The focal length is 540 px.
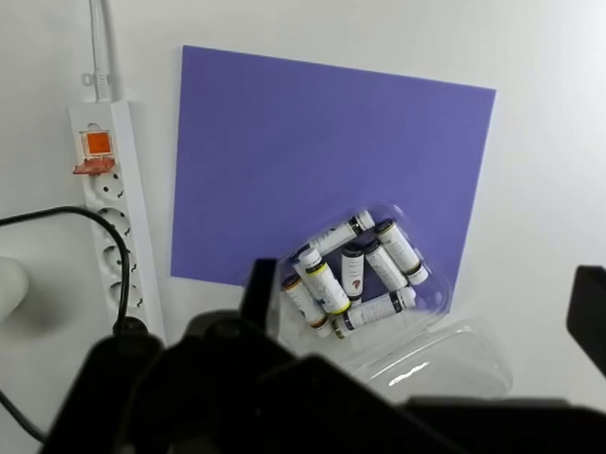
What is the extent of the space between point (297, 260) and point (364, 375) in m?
0.175

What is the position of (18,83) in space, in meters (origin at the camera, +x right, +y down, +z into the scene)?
(-0.295, -0.150, 0.575)

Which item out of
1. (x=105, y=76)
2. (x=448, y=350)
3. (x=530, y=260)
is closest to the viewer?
(x=105, y=76)

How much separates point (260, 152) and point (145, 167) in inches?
4.98

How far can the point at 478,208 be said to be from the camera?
58.8 cm

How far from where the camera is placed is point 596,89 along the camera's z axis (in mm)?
543

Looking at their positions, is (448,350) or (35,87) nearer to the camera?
(35,87)

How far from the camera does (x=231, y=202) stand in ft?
1.977

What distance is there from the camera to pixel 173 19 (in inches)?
21.53

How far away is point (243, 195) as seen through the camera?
599mm

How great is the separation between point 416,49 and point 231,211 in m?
0.261

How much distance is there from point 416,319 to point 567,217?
0.663 feet

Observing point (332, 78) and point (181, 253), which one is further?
point (181, 253)

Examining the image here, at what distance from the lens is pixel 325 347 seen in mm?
644

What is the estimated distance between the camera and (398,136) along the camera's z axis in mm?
569

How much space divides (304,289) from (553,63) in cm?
35.2

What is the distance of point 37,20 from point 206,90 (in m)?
0.180

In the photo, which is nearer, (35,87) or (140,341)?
(140,341)

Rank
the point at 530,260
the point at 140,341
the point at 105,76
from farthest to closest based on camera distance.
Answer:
the point at 530,260, the point at 105,76, the point at 140,341

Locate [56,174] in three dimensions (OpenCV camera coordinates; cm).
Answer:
(-26.8, -5.8, 60.5)

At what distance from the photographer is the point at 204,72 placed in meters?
0.560

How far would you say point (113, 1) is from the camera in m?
0.545

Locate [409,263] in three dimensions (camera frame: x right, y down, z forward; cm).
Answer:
(11.6, 4.0, 58.8)
